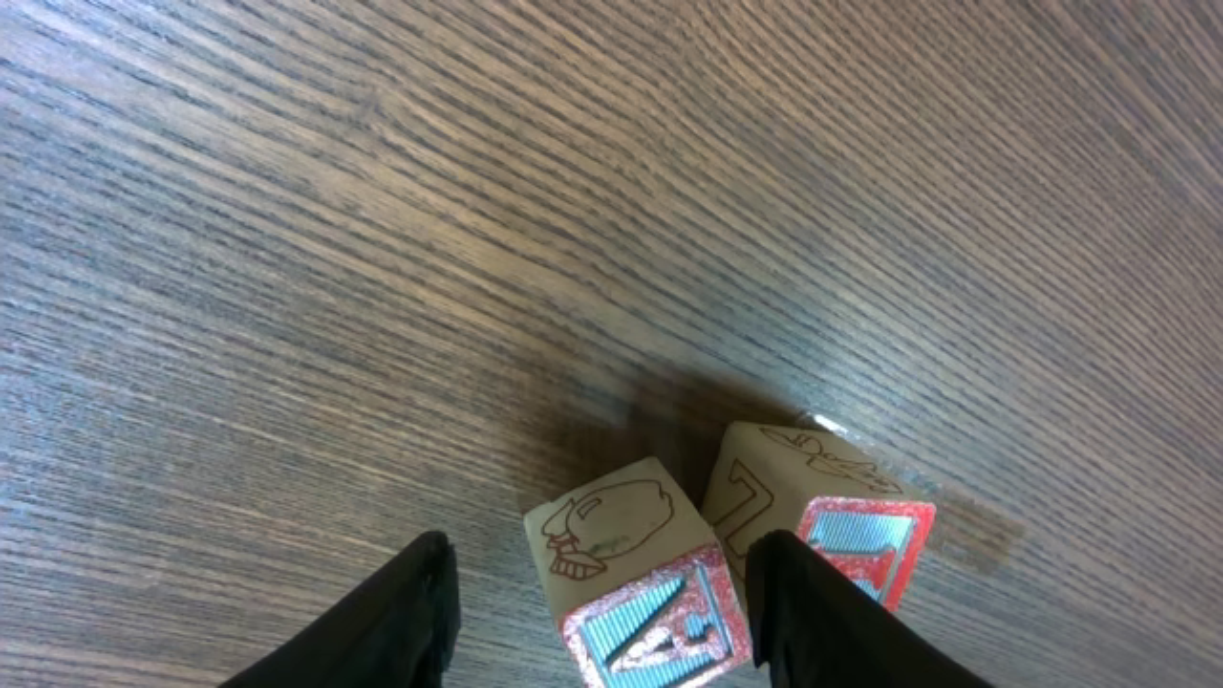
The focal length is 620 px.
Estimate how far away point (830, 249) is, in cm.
12.7
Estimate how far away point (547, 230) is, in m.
0.109
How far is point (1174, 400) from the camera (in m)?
0.174
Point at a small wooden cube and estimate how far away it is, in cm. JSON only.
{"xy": [631, 562], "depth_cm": 10.2}
